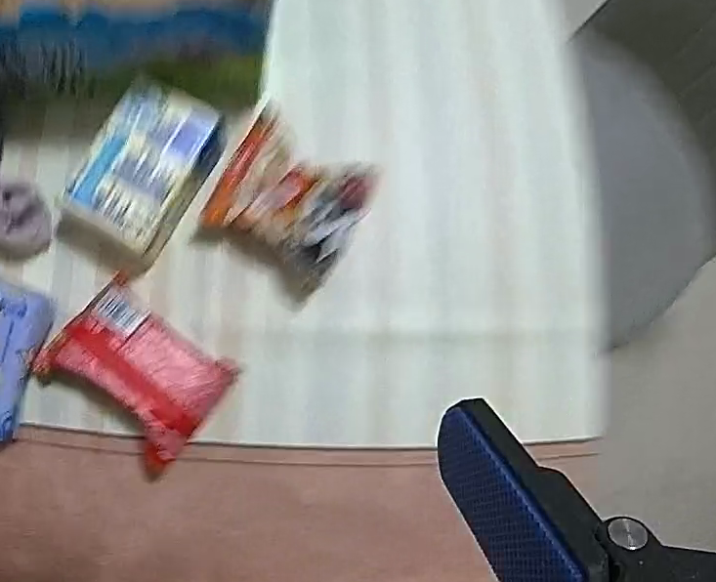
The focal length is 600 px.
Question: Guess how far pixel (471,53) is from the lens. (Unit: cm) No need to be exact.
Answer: 42 cm

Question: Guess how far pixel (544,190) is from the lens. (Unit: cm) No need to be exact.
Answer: 42 cm

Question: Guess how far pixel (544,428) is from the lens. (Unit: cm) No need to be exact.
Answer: 39 cm

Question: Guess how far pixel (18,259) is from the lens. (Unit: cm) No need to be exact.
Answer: 34 cm

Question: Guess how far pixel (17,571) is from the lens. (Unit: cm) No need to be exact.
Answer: 31 cm

